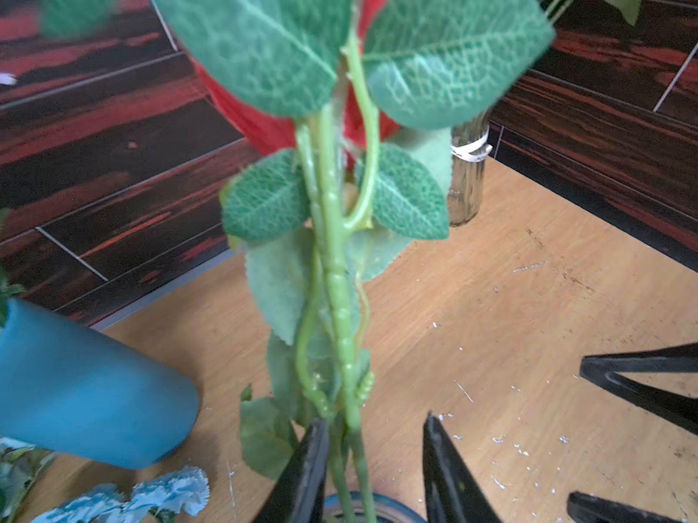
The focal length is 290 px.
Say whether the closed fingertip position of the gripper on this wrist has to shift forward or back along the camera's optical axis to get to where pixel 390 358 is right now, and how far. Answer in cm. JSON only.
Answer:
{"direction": "forward", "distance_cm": 28.3}

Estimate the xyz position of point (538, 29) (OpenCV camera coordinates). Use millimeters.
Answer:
(39, -45, 58)

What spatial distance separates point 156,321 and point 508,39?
0.514m

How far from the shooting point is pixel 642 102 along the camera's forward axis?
0.400 metres

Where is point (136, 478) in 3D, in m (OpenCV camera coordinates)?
(-0.230, 0.221, 0.334)

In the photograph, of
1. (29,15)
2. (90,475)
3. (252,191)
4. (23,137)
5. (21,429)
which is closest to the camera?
(252,191)

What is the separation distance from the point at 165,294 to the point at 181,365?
12.4 centimetres

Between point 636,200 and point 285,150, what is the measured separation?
0.638 m

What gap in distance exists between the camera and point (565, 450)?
0.298 metres

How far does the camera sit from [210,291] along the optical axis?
0.469 meters

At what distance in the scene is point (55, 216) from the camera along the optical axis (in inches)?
14.29

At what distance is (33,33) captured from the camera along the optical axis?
0.279 metres

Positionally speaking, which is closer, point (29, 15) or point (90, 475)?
point (29, 15)

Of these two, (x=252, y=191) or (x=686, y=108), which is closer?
(x=252, y=191)

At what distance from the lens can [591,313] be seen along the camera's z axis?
14.98 inches

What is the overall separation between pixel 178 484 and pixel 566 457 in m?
0.389

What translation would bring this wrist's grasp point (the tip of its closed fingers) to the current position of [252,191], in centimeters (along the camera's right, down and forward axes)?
(-3.2, -6.9, -1.6)

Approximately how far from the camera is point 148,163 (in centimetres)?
38.5

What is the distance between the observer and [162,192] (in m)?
0.414

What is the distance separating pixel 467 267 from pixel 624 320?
0.698 ft

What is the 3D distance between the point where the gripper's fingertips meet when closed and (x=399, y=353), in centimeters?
29.7

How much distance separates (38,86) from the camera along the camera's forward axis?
0.978ft

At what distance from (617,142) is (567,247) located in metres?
0.180

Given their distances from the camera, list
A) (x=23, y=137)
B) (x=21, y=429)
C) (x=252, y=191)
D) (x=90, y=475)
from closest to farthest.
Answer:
(x=252, y=191), (x=21, y=429), (x=23, y=137), (x=90, y=475)

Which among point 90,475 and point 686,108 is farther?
point 686,108

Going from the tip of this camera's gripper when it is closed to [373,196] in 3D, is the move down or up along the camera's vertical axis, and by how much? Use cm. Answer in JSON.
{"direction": "up", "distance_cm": 6.8}

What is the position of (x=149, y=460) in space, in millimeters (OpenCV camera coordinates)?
(-211, 199, 326)
